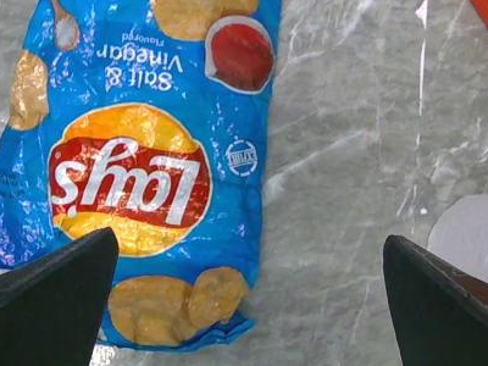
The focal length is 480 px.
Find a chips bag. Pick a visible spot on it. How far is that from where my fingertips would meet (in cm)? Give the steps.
Where the fingertips would meet: at (247, 244), depth ≈ 14.9 cm
Chips bag: at (134, 136), depth ≈ 29.5 cm
Ahead = object depth - fingertip depth = 29.5 - 14.9 = 14.6 cm
Right of the fingertips ≈ -7.6 cm
Down from the fingertips ≈ -4.9 cm
Distance = √(ahead² + right² + down²) = √(14.6² + (-7.6)² + (-4.9)²) = 17.2 cm
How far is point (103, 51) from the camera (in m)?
0.293
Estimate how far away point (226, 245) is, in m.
0.310
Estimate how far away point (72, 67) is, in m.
0.292
